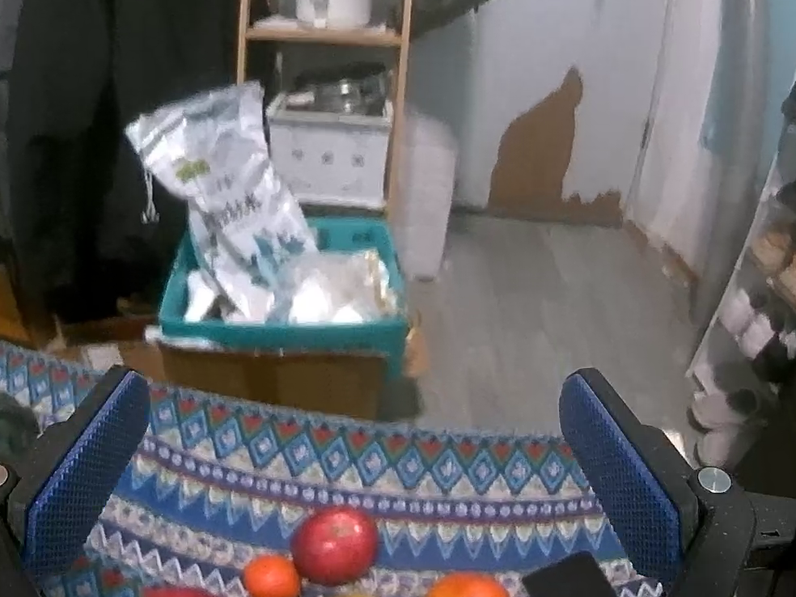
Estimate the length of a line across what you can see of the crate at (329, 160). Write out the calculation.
True span ≈ 17.2 cm
Edge pixels: (325, 206), (330, 114)
Span in the image = √((330 − 325)² + (206 − 114)²) = 92 px
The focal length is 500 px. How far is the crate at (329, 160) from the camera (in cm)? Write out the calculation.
Depth = focal length × true span / span in the image = 500 × 17.2 / 92 = 93.5 cm
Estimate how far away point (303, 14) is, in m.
0.861
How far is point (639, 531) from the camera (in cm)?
6.5
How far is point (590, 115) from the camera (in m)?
1.627
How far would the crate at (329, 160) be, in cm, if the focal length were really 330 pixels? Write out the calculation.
Depth = focal length × true span / span in the image = 330 × 17.2 / 92 = 61.7 cm
